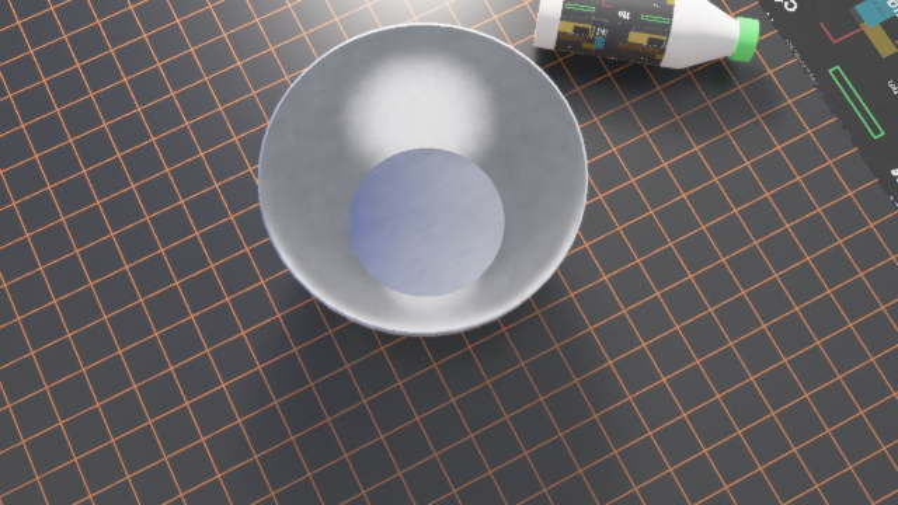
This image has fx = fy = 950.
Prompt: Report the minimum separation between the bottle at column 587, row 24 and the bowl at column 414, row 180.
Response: 65 mm

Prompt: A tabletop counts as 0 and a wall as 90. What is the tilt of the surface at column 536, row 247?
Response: 62 deg

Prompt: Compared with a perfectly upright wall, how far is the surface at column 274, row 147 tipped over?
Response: 9 deg

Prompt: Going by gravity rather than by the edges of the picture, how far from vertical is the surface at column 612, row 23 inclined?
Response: 55 deg

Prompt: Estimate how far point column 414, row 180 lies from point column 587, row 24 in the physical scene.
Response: 162 mm

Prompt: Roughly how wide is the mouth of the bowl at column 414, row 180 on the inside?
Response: 196 mm

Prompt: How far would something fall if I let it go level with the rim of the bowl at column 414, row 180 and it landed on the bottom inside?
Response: 100 mm

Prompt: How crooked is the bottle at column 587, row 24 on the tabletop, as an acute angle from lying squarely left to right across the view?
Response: 10 deg

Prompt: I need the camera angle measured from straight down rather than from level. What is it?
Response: 15 deg

